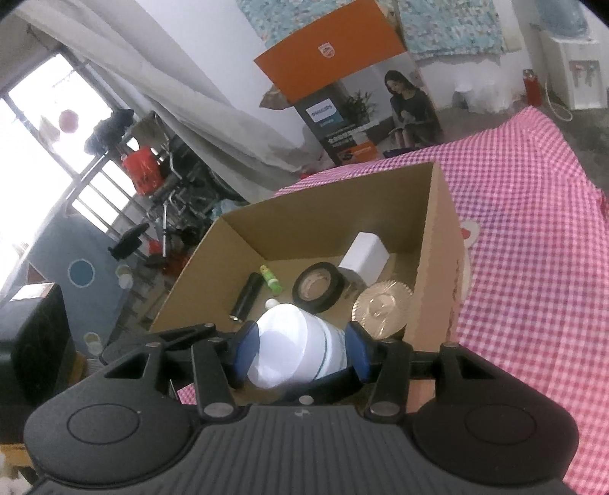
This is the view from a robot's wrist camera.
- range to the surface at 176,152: 150 cm
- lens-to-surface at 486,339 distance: 20 cm
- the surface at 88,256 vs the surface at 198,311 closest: the surface at 198,311
